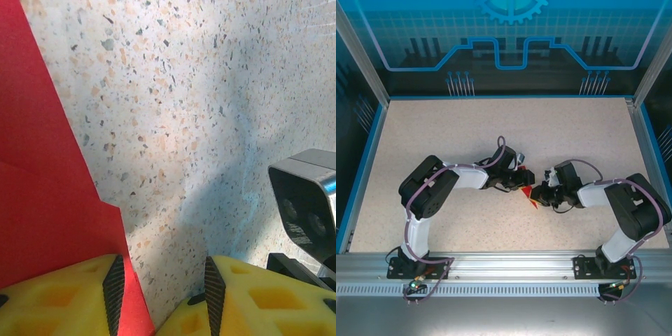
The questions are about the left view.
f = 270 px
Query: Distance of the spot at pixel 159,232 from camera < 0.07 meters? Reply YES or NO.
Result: NO
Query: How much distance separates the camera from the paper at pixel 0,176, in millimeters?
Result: 64
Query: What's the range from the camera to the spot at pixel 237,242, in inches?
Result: 7.0
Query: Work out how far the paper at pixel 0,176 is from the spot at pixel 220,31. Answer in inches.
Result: 4.5
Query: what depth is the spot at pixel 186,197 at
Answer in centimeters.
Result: 12.7
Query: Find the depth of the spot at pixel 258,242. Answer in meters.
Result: 0.209
